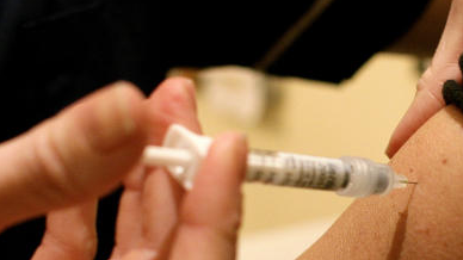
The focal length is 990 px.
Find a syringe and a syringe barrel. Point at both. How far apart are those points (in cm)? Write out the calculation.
Syringe: at (278, 167), depth ≈ 27.4 cm
Syringe barrel: at (297, 169), depth ≈ 27.7 cm
Gap in the image plane ≈ 0.5 cm
Depth gap = 27.7 - 27.4 = 0.3 cm
Straight-line distance = sqrt(gap in the image plane^2 + depth gap^2) = sqrt(0.5^2 + 0.3^2) = 0.6 cm
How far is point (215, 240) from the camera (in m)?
0.237
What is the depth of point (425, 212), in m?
0.298
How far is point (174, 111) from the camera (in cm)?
28.0
